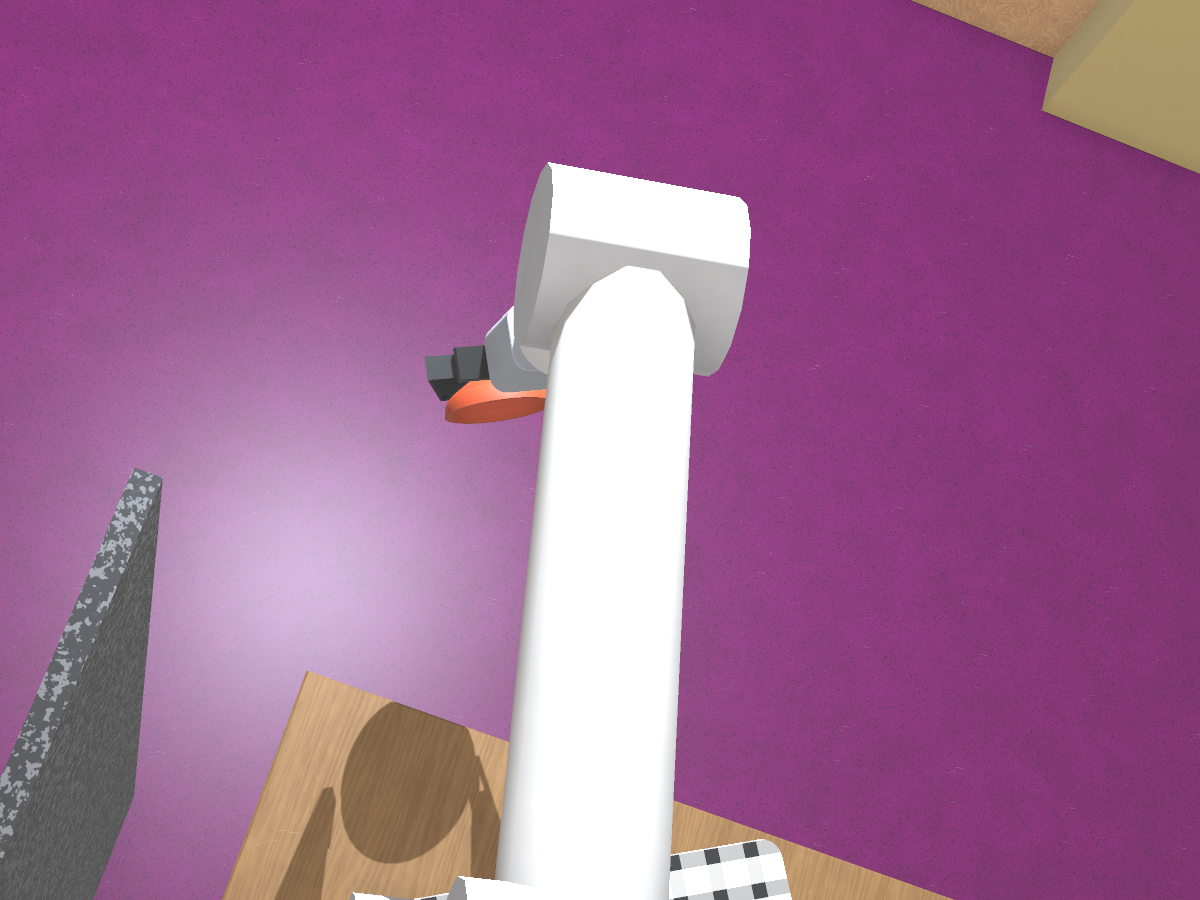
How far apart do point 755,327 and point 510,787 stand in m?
1.813

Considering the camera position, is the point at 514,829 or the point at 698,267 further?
the point at 698,267

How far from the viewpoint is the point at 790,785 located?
2.489m

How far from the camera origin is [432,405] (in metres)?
2.559

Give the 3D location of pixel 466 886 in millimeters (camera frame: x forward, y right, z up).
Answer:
(878, -59, -194)

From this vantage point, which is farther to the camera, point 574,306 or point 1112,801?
point 1112,801

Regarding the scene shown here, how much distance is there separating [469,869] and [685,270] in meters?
0.624

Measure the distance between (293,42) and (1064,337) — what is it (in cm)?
115.8

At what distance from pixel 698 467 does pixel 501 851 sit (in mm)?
1703

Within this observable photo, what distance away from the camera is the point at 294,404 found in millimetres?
2516

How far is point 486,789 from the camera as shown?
1580 mm

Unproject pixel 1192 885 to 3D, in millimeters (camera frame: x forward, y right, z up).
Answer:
(2568, 769, -565)

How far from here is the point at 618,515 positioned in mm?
1018

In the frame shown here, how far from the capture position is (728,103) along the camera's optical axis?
2832 mm

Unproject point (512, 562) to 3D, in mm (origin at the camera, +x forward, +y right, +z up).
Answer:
(2508, -111, -143)

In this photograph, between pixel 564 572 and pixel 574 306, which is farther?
pixel 574 306

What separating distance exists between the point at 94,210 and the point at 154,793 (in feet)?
2.493

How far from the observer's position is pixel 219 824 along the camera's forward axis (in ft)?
7.575

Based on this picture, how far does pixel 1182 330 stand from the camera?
287.5cm

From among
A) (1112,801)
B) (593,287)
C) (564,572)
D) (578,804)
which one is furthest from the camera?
(1112,801)

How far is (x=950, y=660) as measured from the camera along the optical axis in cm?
260.2

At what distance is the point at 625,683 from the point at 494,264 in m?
1.739

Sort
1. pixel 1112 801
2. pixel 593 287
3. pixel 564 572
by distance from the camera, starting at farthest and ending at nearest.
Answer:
pixel 1112 801 > pixel 593 287 > pixel 564 572
